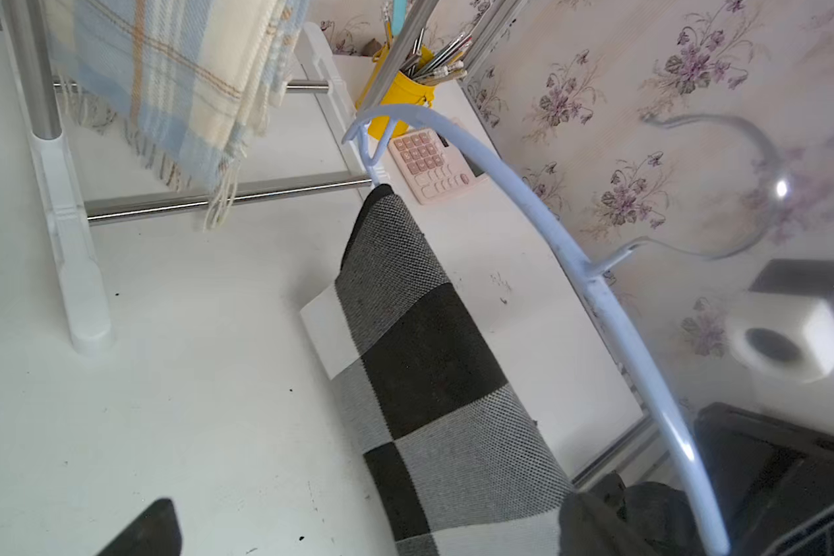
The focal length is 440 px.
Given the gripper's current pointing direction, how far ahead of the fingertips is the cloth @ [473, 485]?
About 5.8 inches
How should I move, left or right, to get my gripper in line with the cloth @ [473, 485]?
Right
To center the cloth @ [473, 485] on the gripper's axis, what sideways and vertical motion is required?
Right by 2.7 inches and down by 7.1 inches
